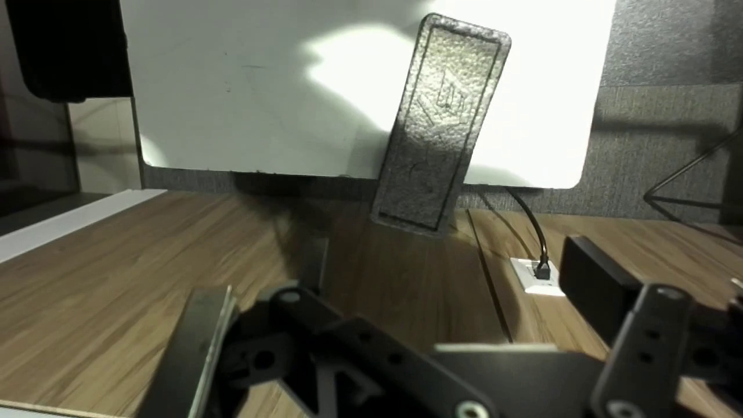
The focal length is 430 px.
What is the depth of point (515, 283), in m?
0.78
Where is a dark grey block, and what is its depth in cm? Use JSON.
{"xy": [460, 53], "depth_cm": 25.4}
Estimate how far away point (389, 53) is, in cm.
26.2
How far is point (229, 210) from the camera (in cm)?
116.8
